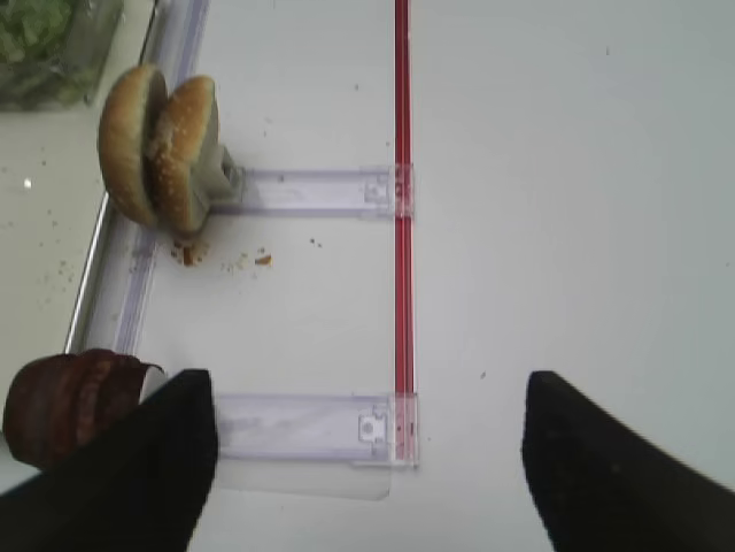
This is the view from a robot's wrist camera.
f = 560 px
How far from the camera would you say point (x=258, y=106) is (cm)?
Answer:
41 centimeters.
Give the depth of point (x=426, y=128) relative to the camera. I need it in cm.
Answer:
39 centimeters.
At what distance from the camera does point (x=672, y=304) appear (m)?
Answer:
0.33 meters.
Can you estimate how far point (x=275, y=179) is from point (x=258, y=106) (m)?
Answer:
0.07 meters.
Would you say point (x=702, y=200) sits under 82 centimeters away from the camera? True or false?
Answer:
True.
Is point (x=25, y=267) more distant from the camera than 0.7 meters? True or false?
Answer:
False.
